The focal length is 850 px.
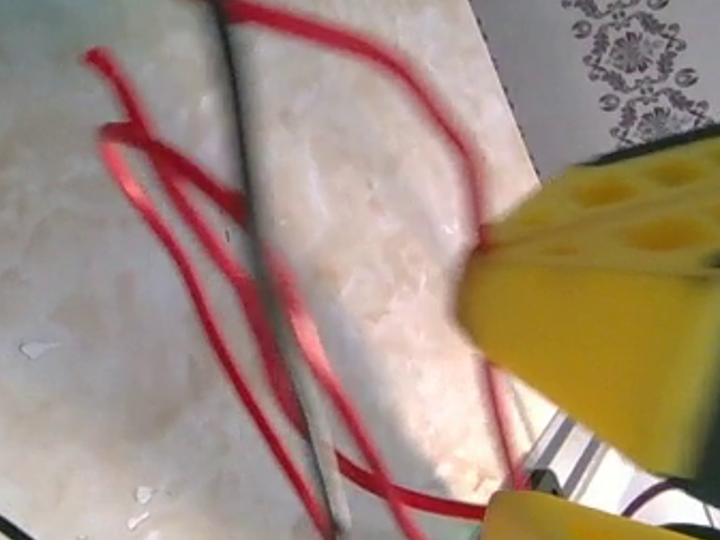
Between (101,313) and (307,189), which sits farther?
(307,189)

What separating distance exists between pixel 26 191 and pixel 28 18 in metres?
0.073

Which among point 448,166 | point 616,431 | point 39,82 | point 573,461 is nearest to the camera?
point 616,431

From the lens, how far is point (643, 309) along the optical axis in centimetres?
12.3

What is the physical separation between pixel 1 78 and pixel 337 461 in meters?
0.234

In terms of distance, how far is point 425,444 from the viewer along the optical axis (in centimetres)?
47.6

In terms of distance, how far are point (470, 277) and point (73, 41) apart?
0.834 feet

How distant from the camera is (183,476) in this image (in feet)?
1.114

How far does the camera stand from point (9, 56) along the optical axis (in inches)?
12.08

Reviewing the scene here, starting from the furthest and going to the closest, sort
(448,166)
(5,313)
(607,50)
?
(607,50), (448,166), (5,313)

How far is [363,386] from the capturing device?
0.442 metres

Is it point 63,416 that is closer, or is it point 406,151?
point 63,416

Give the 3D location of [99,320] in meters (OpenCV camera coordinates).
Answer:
(-0.101, 0.020, 0.320)

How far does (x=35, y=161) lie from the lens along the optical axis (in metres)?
0.308

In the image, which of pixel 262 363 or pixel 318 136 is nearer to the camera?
pixel 262 363

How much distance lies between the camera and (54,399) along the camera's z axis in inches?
11.75

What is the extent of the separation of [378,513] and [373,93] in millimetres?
235

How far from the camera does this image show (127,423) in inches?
12.70

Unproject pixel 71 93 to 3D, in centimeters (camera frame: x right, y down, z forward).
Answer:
(-11.7, -7.2, 32.8)

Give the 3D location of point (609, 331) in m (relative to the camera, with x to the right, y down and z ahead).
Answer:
(0.035, 0.008, 0.127)

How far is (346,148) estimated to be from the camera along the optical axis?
1.538ft

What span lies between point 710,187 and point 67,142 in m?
0.250

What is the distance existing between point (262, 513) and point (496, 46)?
46.0 cm
